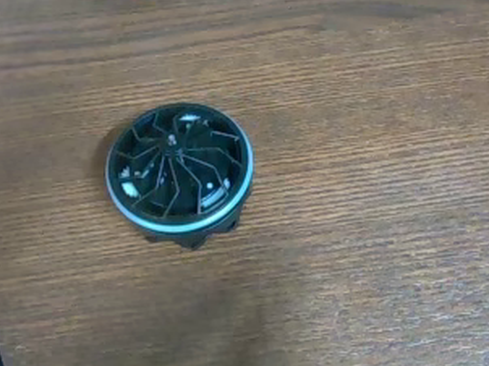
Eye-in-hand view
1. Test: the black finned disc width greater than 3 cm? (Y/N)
Y
